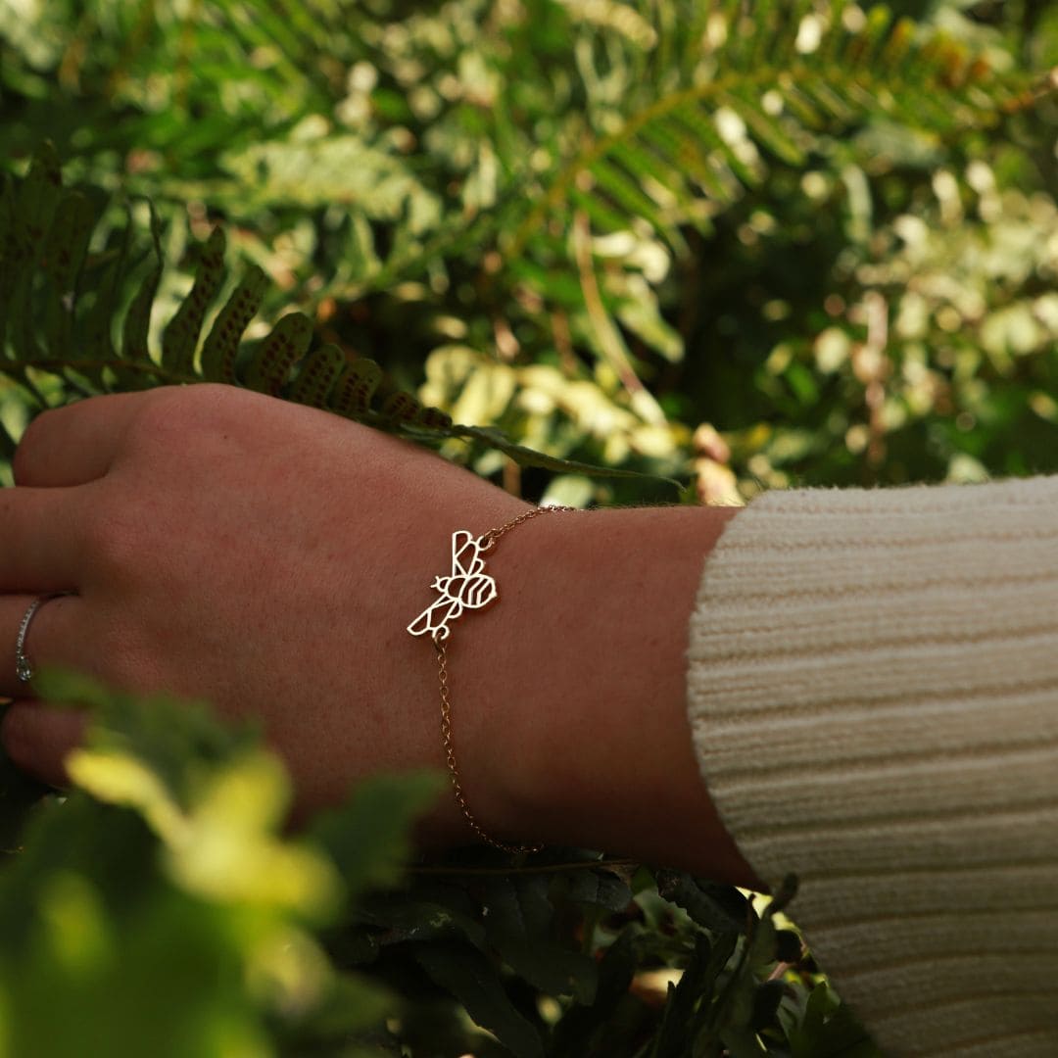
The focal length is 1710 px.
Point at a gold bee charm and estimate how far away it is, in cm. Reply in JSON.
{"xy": [458, 587], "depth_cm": 27.7}
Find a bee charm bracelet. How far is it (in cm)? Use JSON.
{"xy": [439, 627], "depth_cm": 27.4}
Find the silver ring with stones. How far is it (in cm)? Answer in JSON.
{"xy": [24, 632], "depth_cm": 29.9}
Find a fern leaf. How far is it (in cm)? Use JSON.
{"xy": [744, 76], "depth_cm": 44.2}
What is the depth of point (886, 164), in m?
0.509
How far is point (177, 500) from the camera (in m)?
0.294
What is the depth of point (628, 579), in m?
0.265
